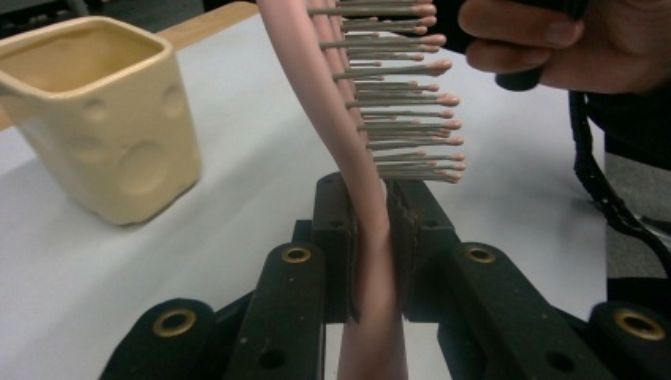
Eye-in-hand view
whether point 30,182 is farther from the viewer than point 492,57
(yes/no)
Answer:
yes
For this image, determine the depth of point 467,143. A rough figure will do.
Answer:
Point 467,143 sits about 0.36 m away.
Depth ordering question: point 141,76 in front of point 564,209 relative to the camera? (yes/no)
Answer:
yes
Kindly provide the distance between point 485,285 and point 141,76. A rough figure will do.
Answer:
Around 0.21 m, point to point.
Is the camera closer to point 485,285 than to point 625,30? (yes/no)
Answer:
yes
